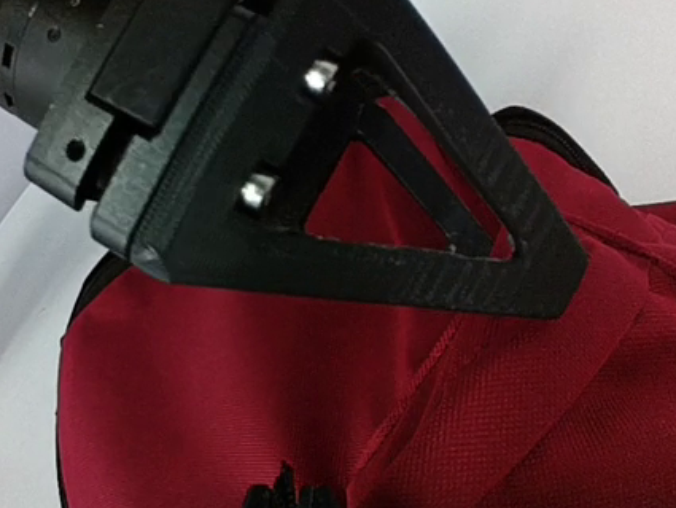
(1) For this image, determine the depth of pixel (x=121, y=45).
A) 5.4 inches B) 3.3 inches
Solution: B) 3.3 inches
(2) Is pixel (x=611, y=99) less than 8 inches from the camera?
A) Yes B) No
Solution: B) No
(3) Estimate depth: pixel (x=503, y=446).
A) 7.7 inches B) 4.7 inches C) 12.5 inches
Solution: B) 4.7 inches
